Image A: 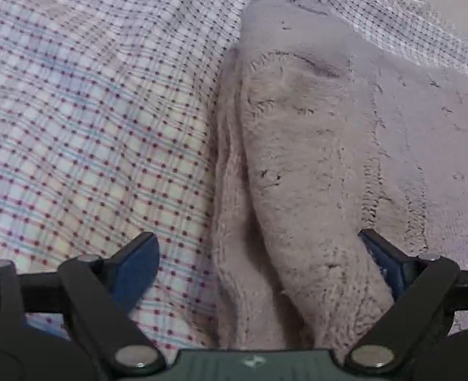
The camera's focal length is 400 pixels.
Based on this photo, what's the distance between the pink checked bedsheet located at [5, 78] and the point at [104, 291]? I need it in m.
0.143
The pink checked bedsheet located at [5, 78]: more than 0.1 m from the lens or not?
yep
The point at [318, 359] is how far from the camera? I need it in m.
0.063
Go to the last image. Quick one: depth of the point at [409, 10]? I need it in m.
0.367
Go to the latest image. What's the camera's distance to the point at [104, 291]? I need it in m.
0.086
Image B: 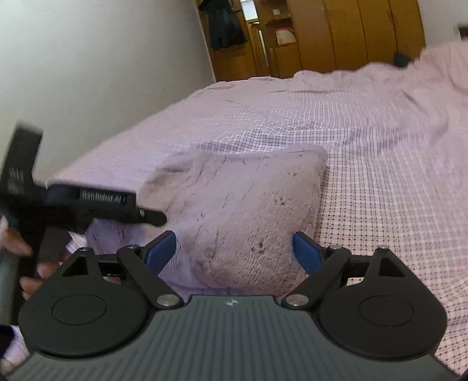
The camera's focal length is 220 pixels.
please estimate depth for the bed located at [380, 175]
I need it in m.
0.282
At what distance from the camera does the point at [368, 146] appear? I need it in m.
0.355
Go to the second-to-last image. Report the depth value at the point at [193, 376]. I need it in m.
0.059
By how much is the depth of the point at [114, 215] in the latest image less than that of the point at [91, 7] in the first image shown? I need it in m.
0.035
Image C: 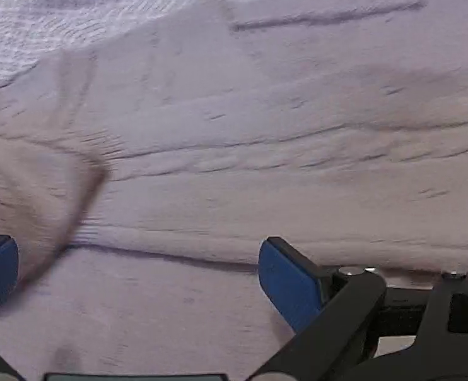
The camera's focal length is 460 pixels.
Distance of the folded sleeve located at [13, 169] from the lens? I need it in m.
0.252
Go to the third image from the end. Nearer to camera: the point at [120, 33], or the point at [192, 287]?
point at [192, 287]
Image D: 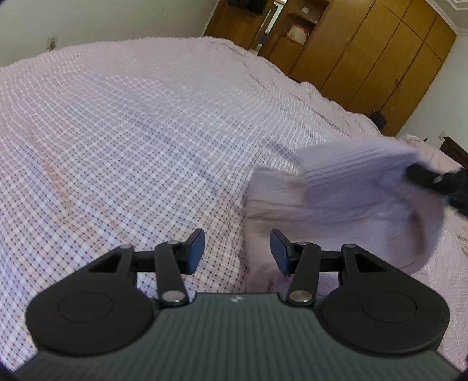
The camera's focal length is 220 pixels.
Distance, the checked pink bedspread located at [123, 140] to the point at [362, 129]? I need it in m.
1.356
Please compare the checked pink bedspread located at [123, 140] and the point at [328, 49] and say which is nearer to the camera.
checked pink bedspread located at [123, 140]
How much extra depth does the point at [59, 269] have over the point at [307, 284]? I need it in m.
0.047
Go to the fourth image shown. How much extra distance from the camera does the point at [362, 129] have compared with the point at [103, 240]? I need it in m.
1.016
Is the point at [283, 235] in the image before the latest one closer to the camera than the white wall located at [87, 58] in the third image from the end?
yep
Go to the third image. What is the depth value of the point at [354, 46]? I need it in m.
0.269
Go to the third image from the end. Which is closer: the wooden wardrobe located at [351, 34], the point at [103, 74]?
point at [103, 74]
